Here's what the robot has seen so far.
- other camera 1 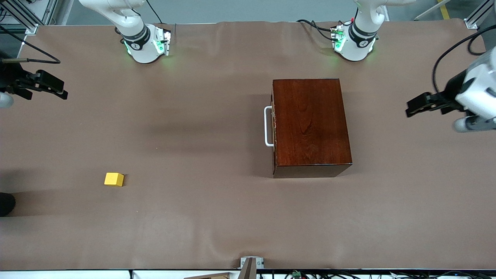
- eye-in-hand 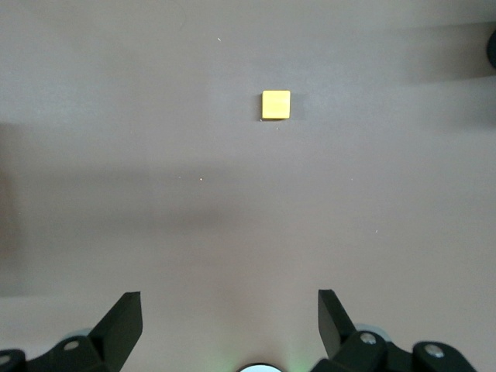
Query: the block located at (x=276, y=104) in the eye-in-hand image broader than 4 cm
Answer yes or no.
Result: yes
